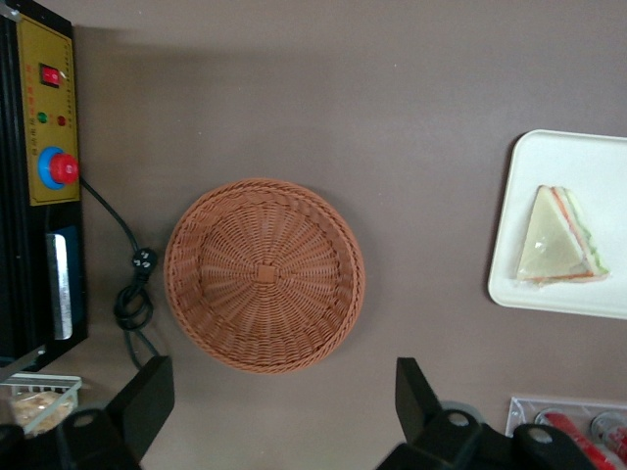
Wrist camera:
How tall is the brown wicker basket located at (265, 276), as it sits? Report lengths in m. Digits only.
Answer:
0.060
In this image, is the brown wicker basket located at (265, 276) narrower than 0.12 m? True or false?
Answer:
False.
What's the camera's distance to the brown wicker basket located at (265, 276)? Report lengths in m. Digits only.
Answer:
0.587
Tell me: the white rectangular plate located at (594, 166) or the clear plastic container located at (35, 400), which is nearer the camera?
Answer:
white rectangular plate
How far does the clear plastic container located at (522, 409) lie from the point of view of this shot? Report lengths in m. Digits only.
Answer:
0.622
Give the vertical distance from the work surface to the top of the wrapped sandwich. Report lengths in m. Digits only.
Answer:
0.055
